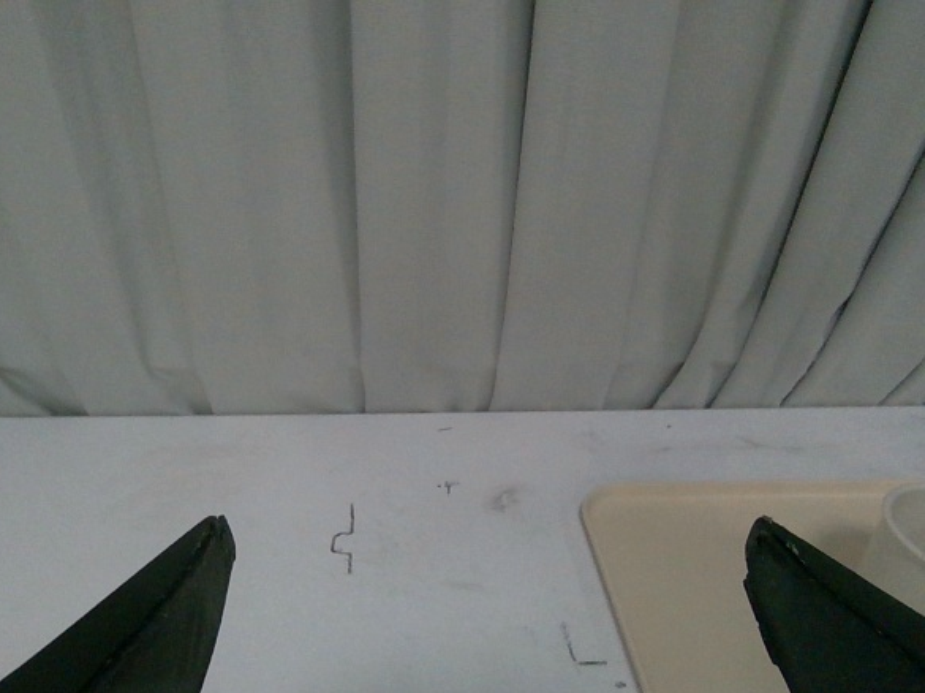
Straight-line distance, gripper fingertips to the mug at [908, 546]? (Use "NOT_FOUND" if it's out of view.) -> Approx. 13.3 inches.
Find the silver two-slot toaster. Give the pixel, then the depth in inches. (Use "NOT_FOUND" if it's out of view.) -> NOT_FOUND
